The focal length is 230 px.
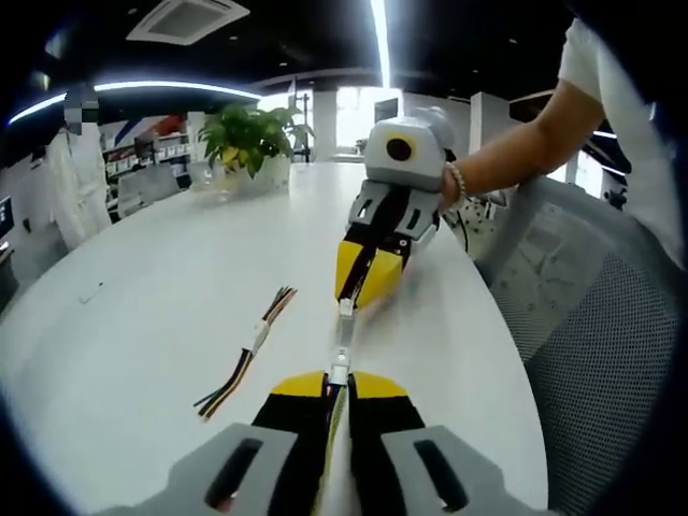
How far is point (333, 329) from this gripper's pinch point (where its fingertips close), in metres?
0.070

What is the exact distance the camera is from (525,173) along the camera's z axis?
0.722 ft

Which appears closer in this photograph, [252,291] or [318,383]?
[318,383]

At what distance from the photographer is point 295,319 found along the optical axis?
204 mm

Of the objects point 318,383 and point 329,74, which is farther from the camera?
point 329,74

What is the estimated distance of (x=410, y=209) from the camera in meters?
0.202

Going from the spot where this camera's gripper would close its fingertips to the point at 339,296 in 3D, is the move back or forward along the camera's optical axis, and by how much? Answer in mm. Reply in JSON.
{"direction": "forward", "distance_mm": 56}

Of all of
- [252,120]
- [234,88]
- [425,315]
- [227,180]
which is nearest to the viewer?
[425,315]

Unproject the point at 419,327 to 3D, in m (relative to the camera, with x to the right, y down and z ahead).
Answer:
(0.072, 0.055, 0.194)

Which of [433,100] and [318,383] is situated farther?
[433,100]

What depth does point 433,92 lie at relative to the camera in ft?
12.798

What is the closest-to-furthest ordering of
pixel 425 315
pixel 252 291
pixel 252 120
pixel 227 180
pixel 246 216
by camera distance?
1. pixel 425 315
2. pixel 252 291
3. pixel 246 216
4. pixel 252 120
5. pixel 227 180

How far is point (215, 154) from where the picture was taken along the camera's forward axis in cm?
60.1

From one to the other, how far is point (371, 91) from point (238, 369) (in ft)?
19.456

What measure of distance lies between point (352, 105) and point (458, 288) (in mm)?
5717

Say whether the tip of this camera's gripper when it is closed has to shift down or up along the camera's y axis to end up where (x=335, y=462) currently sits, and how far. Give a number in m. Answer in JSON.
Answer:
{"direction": "down", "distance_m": 0.062}

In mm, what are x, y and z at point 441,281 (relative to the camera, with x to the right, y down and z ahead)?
(123, 17, 260)

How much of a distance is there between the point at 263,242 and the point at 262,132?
16.93 inches

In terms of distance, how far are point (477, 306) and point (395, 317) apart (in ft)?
0.330

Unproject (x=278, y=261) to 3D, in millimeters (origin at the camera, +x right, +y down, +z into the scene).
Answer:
(-83, -8, 298)

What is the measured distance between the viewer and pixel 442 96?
12.727 feet

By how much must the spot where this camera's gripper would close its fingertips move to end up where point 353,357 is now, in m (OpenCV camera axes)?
(0.012, 0.020, 0.043)

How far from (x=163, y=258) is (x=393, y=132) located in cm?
39.3

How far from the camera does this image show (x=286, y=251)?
325 millimetres

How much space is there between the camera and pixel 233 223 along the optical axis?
444mm

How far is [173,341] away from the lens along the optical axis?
0.164 metres

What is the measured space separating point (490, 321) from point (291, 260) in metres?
0.255
